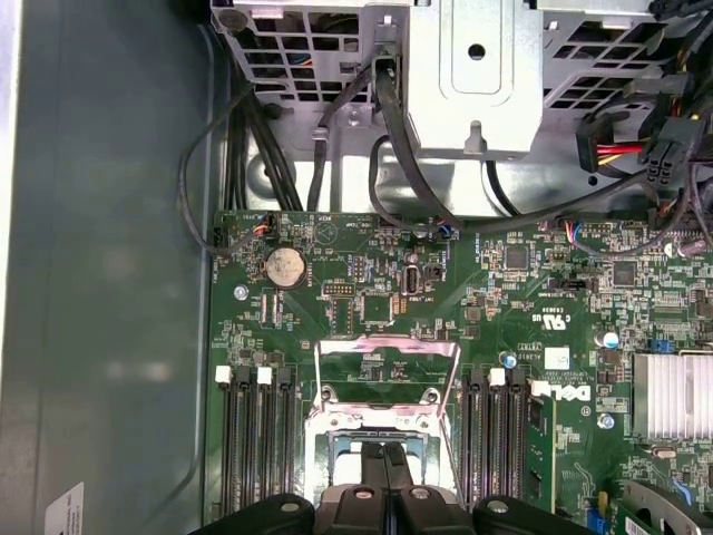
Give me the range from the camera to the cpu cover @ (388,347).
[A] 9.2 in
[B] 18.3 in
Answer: A
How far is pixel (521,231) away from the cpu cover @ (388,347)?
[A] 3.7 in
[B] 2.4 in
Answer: A
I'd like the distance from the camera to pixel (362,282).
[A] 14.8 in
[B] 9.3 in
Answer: B
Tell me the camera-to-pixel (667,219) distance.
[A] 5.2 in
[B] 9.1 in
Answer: B
